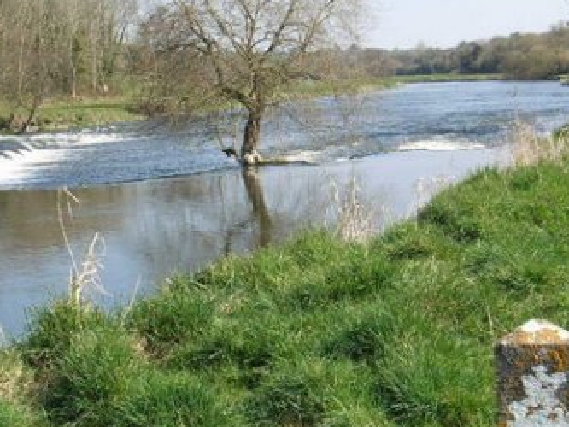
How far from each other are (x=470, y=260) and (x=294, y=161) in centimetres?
1882

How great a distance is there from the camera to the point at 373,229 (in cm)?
1002

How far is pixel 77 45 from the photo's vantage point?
62.3m

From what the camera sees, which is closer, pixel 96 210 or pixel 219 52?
pixel 96 210

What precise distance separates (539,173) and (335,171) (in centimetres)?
1317

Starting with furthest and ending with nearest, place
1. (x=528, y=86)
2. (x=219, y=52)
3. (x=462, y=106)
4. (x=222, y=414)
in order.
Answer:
(x=528, y=86) → (x=462, y=106) → (x=219, y=52) → (x=222, y=414)

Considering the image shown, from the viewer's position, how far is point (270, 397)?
5377mm

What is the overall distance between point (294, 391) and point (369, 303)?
1250mm

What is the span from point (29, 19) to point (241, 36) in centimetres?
4207

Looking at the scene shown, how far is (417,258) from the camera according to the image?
7.55 m

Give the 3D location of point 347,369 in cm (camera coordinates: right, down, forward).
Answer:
(38, 93, 540)

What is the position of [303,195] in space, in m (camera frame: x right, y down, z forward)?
(0.40, -0.39, 19.43)

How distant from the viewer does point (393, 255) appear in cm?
783

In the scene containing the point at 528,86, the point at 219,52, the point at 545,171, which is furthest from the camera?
the point at 528,86

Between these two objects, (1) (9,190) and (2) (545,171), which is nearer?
(2) (545,171)

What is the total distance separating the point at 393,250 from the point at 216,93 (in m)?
18.4

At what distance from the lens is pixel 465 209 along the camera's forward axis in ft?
29.3

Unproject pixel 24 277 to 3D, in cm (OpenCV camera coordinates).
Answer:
(-355, 87, 1216)

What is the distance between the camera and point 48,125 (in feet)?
144

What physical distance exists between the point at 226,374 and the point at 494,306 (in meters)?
1.92

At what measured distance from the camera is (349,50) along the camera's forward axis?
2697cm

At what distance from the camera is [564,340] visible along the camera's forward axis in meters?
3.33
